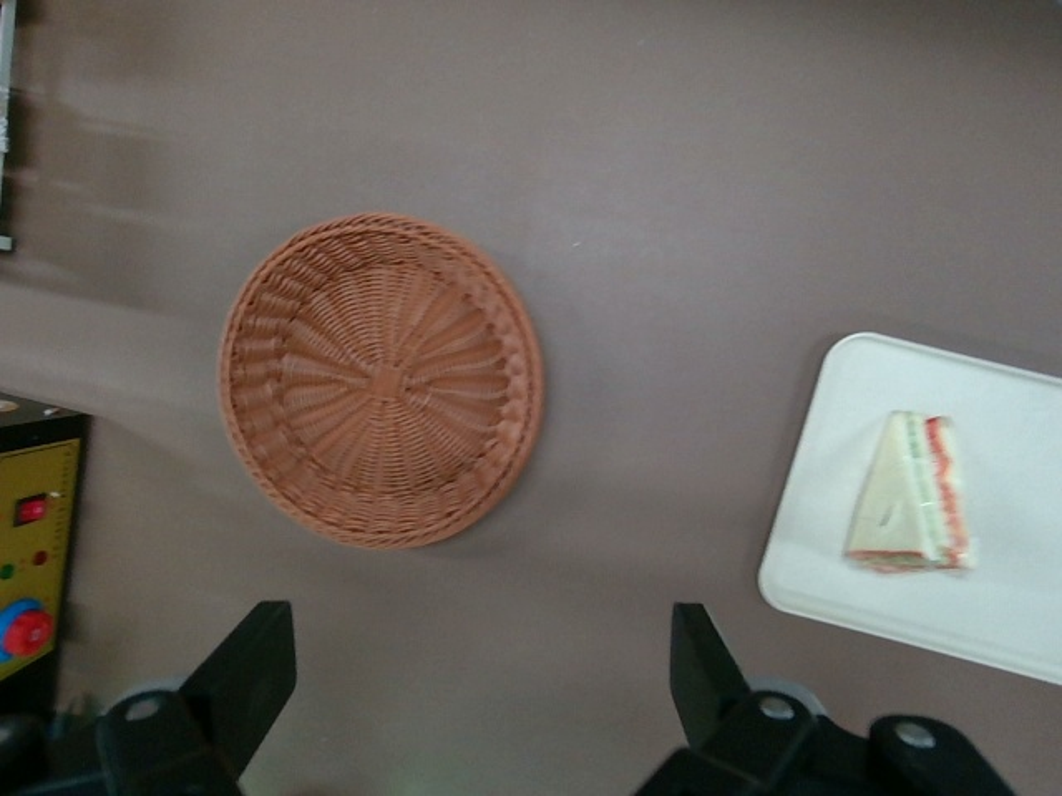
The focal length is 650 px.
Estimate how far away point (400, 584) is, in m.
0.636
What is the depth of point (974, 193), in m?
0.549
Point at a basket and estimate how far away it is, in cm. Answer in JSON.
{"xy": [384, 378], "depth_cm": 60.4}
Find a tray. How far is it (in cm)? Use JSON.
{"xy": [996, 599], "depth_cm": 58.3}
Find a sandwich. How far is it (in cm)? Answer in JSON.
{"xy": [905, 499], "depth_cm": 57.6}
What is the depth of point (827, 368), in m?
0.572
